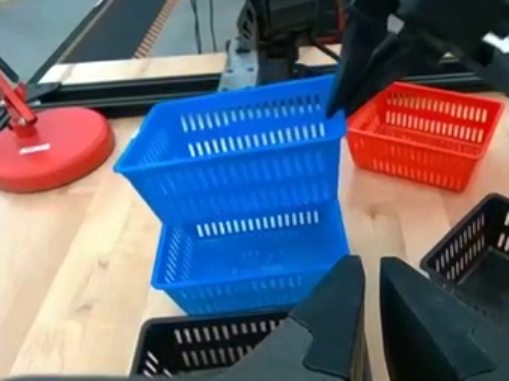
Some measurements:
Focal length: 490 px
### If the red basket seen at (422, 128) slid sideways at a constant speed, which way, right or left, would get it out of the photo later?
left

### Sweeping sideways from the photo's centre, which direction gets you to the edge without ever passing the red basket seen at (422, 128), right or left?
left

